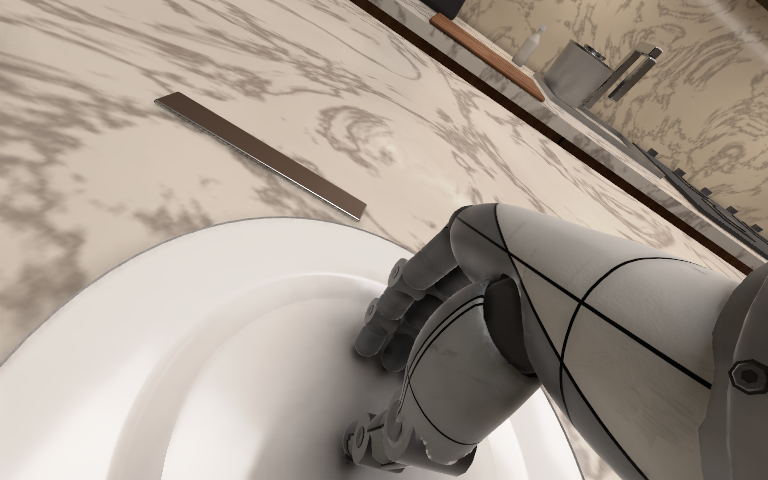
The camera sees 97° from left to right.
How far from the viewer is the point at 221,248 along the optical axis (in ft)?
0.611

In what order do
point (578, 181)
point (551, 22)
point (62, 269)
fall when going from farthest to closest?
point (551, 22) → point (578, 181) → point (62, 269)

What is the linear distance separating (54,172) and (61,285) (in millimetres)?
74

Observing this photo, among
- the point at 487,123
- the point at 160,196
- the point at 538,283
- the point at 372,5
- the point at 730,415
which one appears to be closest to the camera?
the point at 730,415

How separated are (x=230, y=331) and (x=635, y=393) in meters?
0.163

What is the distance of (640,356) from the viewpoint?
52 millimetres

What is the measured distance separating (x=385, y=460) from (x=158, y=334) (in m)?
0.106

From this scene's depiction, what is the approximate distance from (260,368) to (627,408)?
15.3cm

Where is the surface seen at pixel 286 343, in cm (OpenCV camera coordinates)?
(-5.1, 5.4, 17.9)

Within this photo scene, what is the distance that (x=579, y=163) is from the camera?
0.963 m

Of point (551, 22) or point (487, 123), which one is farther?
point (551, 22)

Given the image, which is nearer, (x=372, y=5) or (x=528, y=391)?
(x=528, y=391)

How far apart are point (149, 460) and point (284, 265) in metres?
0.105

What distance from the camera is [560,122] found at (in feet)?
3.661

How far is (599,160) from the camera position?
1.159m

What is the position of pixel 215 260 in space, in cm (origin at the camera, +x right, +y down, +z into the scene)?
(-8.9, 1.1, 18.0)

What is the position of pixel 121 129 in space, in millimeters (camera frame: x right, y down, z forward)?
(-174, -73, 227)

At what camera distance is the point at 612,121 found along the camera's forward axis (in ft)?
6.347

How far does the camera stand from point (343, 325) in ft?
0.671

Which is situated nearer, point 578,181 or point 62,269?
point 62,269

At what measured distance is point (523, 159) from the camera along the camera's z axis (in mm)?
689

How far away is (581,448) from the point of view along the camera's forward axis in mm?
241

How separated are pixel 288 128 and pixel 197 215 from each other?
152 mm
